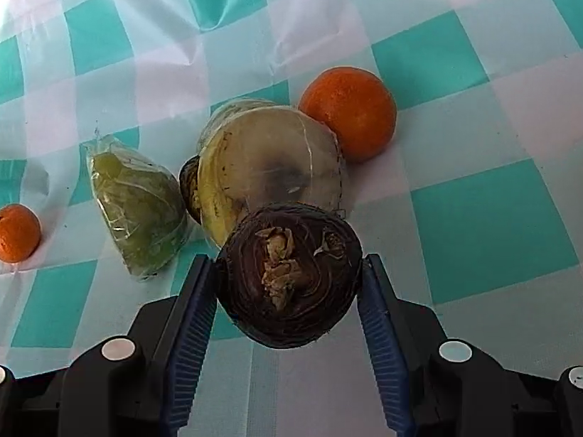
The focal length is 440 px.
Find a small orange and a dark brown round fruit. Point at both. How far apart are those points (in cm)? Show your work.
Small orange: at (348, 101), depth ≈ 18.7 cm
Dark brown round fruit: at (289, 267), depth ≈ 10.8 cm
Gap across the image ≈ 5.8 cm
Depth gap = 18.7 - 10.8 = 7.9 cm
Total distance = √(gap across the image² + depth gap²) = √(5.8² + 7.9²) = 9.8 cm
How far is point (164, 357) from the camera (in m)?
0.078
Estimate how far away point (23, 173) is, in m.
0.309
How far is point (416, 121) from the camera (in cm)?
21.2
